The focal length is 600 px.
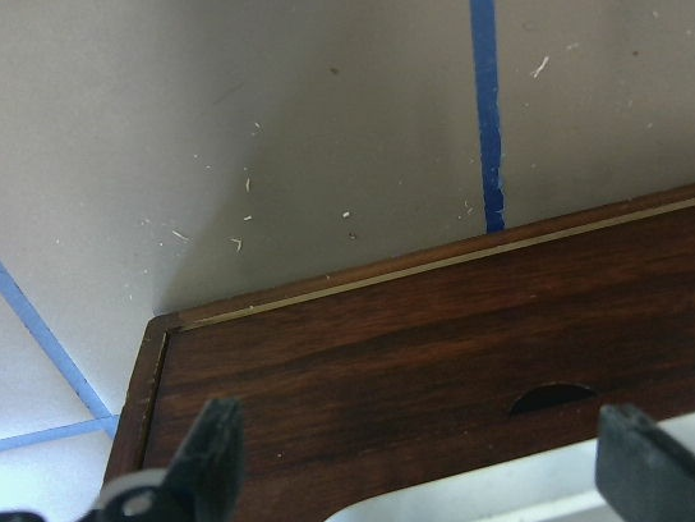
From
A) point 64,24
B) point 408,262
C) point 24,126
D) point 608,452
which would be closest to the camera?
point 608,452

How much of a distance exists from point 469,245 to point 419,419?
101 millimetres

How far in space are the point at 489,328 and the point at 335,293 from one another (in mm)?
78

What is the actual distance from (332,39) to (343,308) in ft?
0.39

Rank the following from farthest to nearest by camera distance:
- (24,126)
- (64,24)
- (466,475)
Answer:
(24,126), (64,24), (466,475)

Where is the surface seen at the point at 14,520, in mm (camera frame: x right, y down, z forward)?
(-52, 41, 97)

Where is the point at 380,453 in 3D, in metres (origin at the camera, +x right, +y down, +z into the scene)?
(0.012, 0.070, 0.217)

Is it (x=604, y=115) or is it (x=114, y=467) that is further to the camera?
(x=604, y=115)

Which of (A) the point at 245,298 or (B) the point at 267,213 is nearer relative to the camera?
(B) the point at 267,213

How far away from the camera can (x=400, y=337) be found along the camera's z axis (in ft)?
0.85

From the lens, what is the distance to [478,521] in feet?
0.58

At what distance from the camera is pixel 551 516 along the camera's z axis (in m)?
0.17

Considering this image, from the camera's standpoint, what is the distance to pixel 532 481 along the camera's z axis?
0.18m

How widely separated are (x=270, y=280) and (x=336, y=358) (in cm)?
6.6

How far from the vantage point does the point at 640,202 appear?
28.5 cm

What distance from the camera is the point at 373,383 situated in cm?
24.3

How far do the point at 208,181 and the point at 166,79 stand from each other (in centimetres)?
4.7

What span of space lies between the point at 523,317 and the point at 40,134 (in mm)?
214

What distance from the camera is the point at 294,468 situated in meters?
0.22

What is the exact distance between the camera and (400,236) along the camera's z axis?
29.2cm

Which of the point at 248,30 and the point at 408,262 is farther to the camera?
the point at 408,262

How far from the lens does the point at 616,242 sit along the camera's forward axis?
0.27 m

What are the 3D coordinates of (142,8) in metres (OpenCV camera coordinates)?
(-0.075, -0.093, 0.222)
